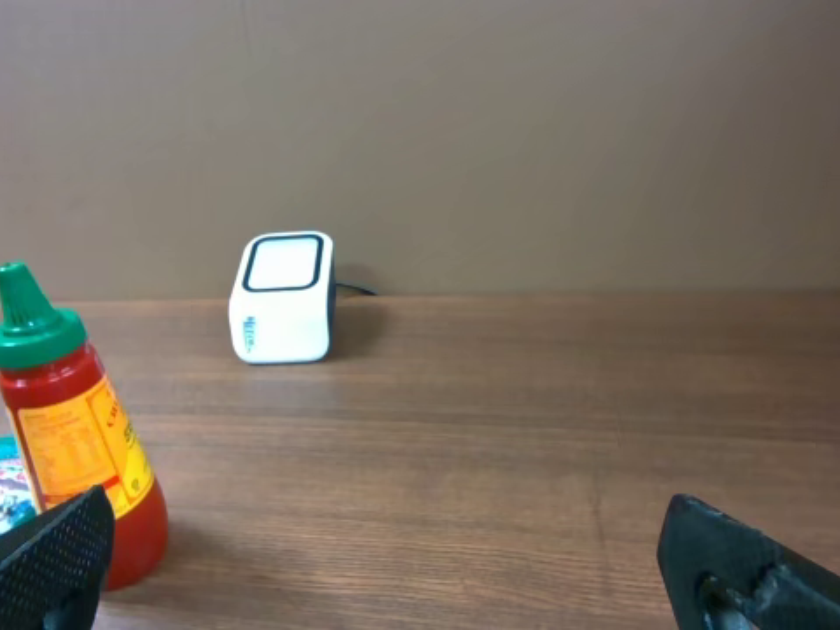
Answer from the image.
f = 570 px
The approach depth from the fingertips to the scanner is about 38.8 cm.
To bring the tool in line with the scanner, nudge it left.
The lateral shift required before the jaws line up with the sauce bottle is 15.0 cm left.
To be level with the sauce bottle, the gripper must still advance 14.4 cm.
